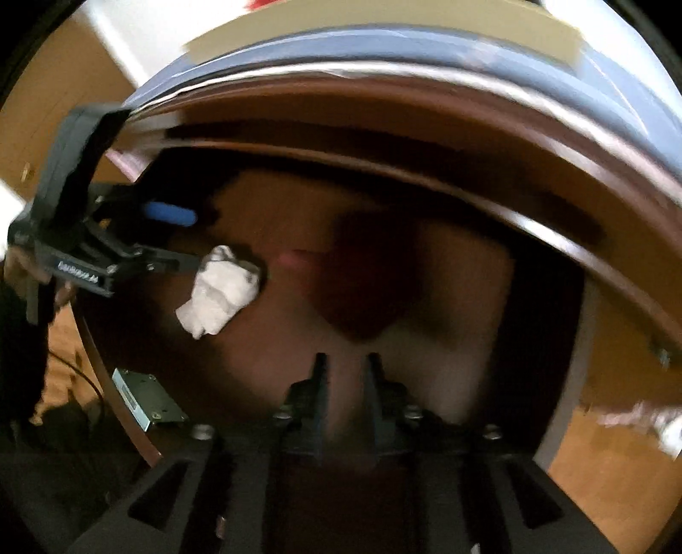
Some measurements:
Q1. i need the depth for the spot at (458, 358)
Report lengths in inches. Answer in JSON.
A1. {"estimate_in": 6.1}

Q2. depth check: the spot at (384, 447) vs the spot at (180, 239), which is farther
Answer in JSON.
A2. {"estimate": "spot at (180, 239)"}

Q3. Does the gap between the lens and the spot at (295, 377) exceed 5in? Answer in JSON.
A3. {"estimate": true}

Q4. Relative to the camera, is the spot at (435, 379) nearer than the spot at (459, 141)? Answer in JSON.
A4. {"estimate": false}

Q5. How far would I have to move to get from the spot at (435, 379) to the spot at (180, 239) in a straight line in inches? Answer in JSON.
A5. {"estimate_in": 11.1}

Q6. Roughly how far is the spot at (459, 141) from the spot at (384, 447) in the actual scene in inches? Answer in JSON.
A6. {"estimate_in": 3.5}

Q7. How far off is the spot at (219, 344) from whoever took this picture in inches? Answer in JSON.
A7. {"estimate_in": 7.6}

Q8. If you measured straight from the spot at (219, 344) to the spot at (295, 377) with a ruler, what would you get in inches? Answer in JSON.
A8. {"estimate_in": 2.8}

